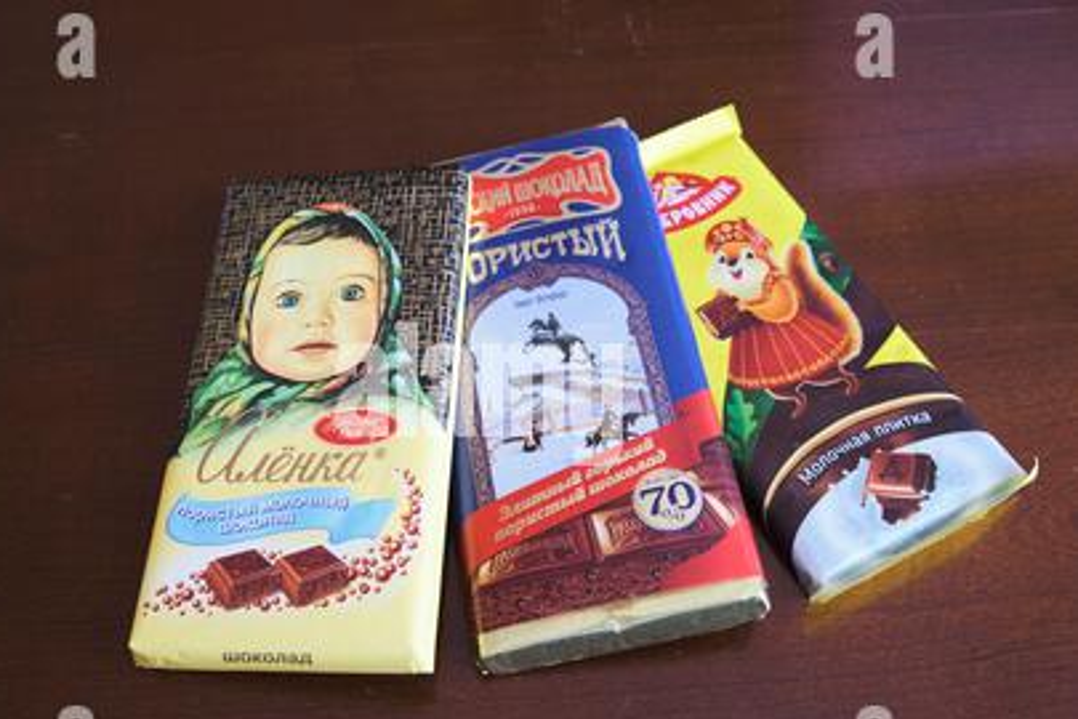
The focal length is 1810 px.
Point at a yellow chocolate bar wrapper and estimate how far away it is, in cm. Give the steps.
Location: (312, 435)
Edge pixels: (264, 669), (371, 174)
Span in pixels = sqrt((371 - 264)^2 + (669 - 174)^2) = 506 px
Physical span: about 14.7 cm
Distance = focal length * physical span / span in pixels = 1810 * 14.7 / 506 = 52.6 cm
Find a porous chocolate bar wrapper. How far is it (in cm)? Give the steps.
Location: (589, 419)
Edge pixels: (552, 142), (616, 648)
Span in pixels = sqrt((616 - 552)^2 + (648 - 142)^2) = 510 px
Physical span: about 14.6 cm
Distance = focal length * physical span / span in pixels = 1810 * 14.6 / 510 = 51.8 cm
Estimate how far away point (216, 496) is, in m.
0.523
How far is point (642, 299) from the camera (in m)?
0.537
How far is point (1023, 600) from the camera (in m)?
0.500
